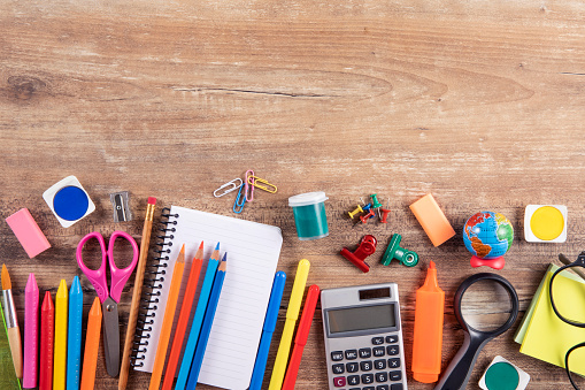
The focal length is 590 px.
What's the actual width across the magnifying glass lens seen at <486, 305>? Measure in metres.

0.051 m

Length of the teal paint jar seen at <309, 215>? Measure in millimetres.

44 mm

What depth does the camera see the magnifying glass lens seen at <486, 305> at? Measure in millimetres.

579 mm

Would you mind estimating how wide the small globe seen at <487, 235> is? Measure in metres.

0.046 m

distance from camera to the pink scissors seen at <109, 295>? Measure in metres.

0.569 m

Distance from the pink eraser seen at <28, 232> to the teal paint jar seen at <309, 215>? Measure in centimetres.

27.4 cm

